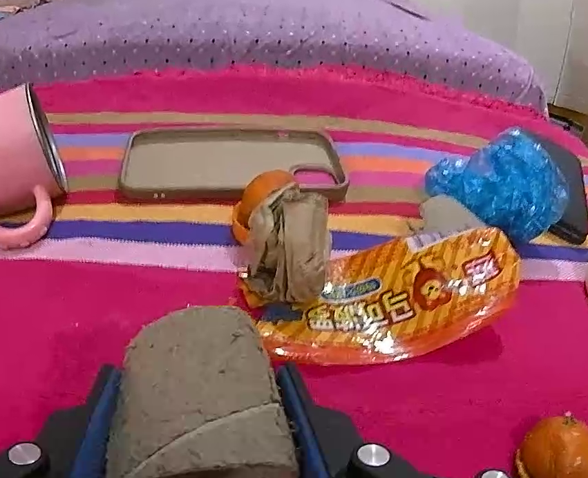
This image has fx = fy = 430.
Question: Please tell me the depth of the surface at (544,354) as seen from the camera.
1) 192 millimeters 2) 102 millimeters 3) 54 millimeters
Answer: 1)

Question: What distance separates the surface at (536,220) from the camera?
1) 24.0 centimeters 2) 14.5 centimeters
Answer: 1)

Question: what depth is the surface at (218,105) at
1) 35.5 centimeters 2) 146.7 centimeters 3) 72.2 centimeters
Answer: 1)

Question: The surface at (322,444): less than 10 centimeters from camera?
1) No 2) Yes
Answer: 2)

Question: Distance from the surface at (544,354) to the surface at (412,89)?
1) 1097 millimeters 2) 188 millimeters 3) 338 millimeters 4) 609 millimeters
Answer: 3)

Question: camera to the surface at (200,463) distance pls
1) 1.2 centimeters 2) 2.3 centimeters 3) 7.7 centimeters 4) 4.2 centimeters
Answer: 3)

